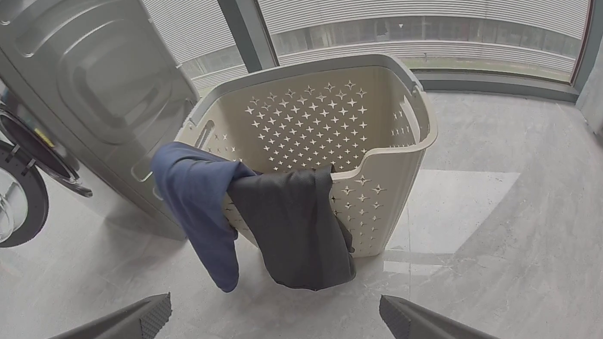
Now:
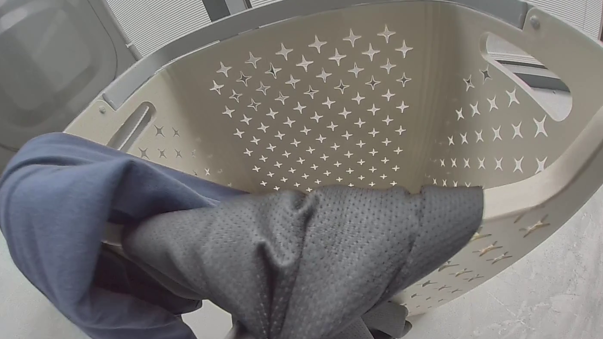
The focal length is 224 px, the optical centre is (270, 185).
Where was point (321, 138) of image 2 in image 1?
[313, 141]
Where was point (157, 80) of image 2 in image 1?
[215, 107]
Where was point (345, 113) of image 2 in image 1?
[327, 127]
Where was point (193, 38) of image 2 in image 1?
[235, 82]
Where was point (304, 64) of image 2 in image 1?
[302, 100]
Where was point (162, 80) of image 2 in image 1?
[217, 106]
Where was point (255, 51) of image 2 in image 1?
[273, 92]
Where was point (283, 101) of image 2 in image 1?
[289, 119]
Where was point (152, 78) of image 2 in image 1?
[212, 105]
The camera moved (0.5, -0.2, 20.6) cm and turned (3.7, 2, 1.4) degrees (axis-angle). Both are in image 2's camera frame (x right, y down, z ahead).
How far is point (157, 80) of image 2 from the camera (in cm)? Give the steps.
Match in image 1: (215, 107)
Lens distortion: too large to triangulate
Depth by eye ~ 24.4 cm
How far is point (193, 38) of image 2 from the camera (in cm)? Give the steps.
Match in image 1: (235, 82)
Lens distortion: too large to triangulate
Depth by eye ~ 23.3 cm
